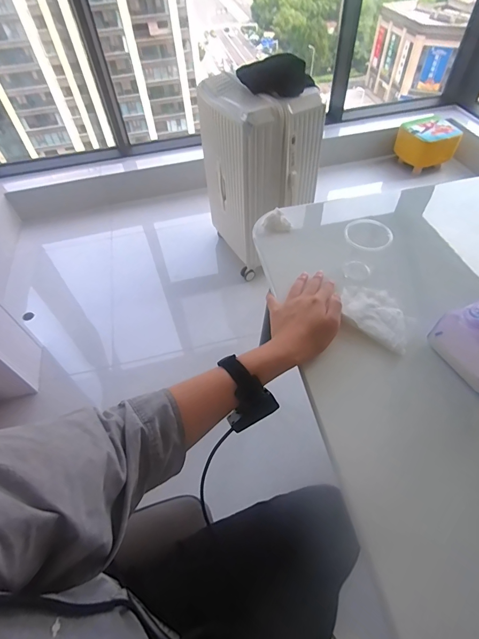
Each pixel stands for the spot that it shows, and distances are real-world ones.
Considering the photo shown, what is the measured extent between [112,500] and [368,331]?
0.38 meters

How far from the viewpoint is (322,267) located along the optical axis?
66.3 centimetres

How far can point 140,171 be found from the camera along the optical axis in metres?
2.19

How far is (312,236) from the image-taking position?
2.162 ft

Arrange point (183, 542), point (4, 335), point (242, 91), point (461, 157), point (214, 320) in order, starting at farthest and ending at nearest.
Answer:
point (214, 320)
point (461, 157)
point (4, 335)
point (242, 91)
point (183, 542)

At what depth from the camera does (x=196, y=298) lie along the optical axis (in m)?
2.86

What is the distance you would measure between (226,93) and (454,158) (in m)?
1.53

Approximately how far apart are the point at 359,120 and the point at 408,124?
0.30 m

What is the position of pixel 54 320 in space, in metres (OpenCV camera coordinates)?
(-1.111, 0.008, 2.085)

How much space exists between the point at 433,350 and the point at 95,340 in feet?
7.22

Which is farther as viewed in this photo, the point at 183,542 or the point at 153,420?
the point at 183,542

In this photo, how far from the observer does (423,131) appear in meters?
2.04

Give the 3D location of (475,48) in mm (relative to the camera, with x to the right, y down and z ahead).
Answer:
(1400, -1603, 2056)

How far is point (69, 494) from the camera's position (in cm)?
25.5

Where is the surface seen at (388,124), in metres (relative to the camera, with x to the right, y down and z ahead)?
(0.934, -1.215, 2.166)

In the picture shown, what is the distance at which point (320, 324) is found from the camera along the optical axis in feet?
1.56

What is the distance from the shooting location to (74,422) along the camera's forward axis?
1.053 ft

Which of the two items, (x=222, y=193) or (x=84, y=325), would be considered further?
(x=84, y=325)

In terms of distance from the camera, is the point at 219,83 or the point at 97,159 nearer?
the point at 219,83

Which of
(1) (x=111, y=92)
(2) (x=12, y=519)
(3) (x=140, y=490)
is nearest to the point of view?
(2) (x=12, y=519)

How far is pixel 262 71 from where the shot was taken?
116.2 cm

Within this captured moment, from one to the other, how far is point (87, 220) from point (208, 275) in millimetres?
943

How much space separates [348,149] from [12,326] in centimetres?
216.5
